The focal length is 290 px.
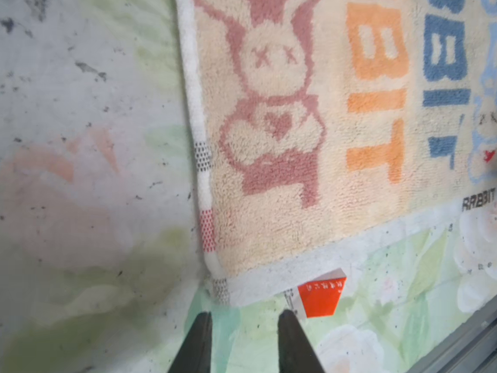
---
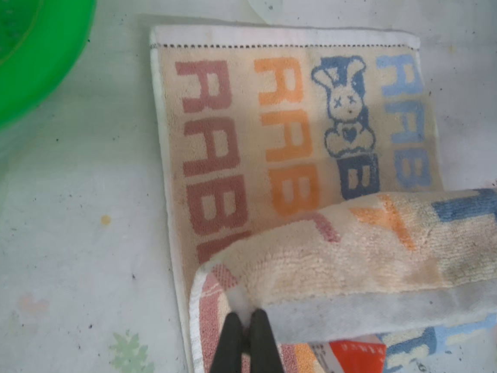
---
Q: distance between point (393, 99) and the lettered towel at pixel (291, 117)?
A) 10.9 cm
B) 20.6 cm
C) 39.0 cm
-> A)
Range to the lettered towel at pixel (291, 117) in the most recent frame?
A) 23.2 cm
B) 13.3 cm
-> A)
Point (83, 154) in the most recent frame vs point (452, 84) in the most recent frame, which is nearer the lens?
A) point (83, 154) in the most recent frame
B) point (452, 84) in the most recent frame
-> A)
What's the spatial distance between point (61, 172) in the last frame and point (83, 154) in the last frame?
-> 1.6 cm.
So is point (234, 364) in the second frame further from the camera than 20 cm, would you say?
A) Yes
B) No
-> B)
